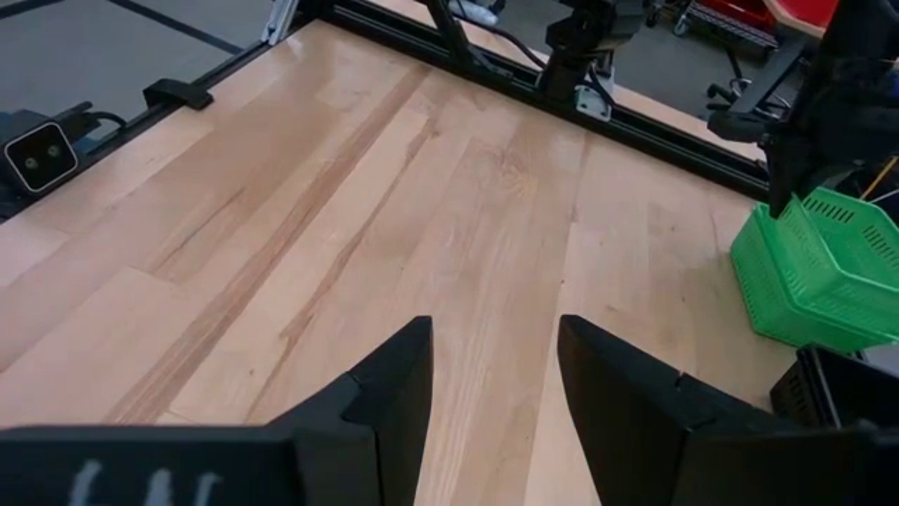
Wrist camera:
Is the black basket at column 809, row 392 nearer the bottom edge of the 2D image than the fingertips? Yes
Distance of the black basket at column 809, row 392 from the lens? Approx. 14 inches
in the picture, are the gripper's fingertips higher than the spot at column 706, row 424 Yes
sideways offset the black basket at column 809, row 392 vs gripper Right: 11 inches
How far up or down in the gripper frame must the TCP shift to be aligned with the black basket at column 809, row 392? Down: 7 inches
